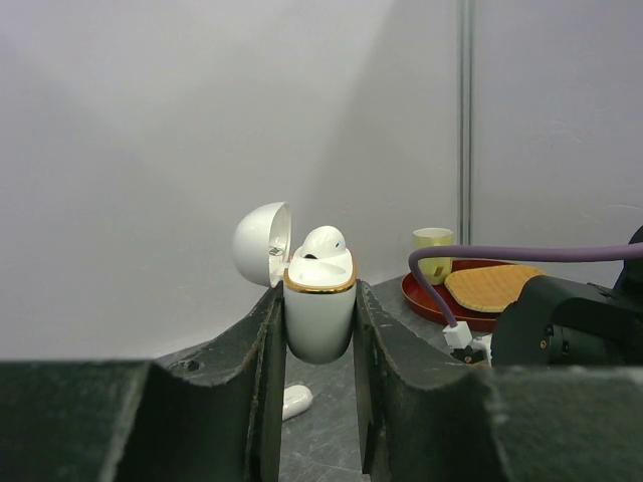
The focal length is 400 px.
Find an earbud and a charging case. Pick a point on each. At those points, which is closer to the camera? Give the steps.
Earbud: pixel (325, 241), depth ≈ 13.6 cm
Charging case: pixel (319, 286), depth ≈ 11.2 cm
Depths: 11.2 < 13.6
Answer: charging case
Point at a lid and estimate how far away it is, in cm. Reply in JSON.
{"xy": [262, 235], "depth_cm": 11.4}
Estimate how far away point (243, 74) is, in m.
0.69
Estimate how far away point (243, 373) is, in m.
0.07
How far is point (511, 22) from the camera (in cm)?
83.2
